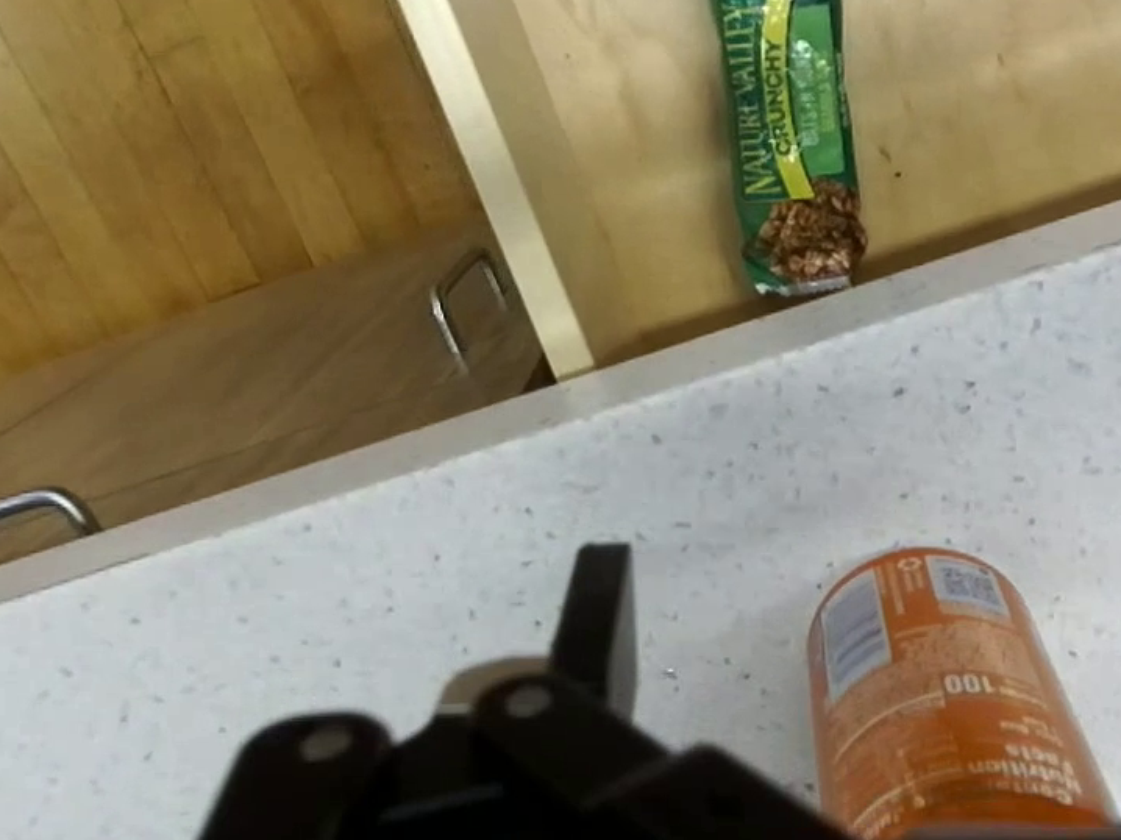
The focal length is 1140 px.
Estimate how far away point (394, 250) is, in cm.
101.3
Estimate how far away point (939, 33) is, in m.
0.38
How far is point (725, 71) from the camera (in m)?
0.37
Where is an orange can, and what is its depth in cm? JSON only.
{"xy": [948, 743], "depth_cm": 21.1}
